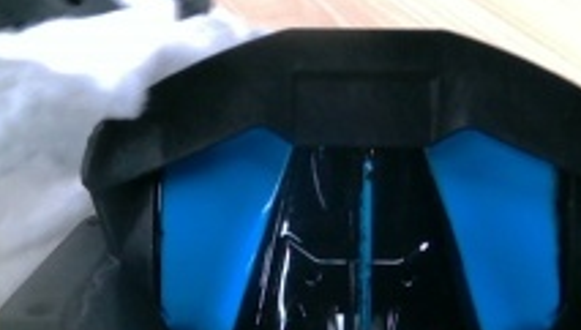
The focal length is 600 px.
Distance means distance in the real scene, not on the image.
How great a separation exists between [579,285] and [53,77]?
77mm

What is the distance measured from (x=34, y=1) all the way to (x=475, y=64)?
0.057 metres

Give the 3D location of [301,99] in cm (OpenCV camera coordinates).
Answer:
(0.1, -0.7, 6.8)

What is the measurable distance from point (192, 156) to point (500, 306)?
0.138 feet

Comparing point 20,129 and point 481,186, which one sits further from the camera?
point 20,129

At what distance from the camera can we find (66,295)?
0.063 metres

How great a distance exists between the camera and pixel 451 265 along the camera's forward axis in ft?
0.238

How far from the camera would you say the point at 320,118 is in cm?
6.8

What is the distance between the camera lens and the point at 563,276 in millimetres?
72

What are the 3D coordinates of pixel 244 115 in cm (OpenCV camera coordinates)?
(-0.5, -0.5, 6.8)

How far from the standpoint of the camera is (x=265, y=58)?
0.067 m

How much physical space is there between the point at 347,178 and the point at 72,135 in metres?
0.045

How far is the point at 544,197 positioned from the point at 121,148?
0.051 metres

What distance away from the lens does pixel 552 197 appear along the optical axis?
7.1 cm

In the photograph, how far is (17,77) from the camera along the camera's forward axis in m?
0.089

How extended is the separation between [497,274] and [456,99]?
0.022 m

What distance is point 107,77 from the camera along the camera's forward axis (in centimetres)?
7.0

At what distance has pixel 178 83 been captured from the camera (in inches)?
2.75

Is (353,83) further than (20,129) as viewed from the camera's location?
No

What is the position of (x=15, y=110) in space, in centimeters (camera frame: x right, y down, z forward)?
(-4.1, -0.8, 9.0)
